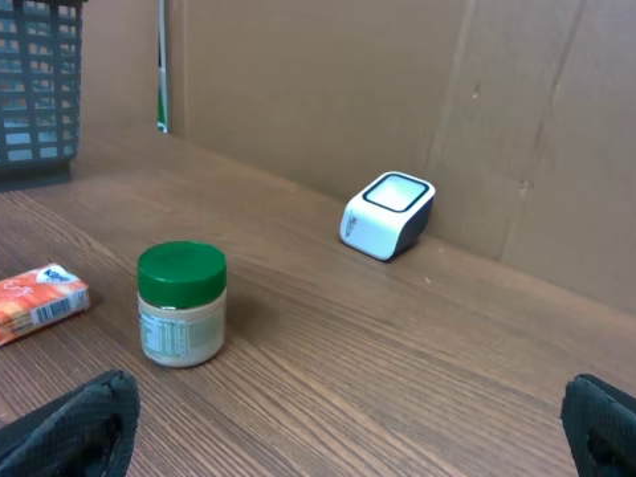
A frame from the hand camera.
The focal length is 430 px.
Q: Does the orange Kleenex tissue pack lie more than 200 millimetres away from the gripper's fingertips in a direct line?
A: Yes.
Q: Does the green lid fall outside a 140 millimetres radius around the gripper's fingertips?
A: Yes.
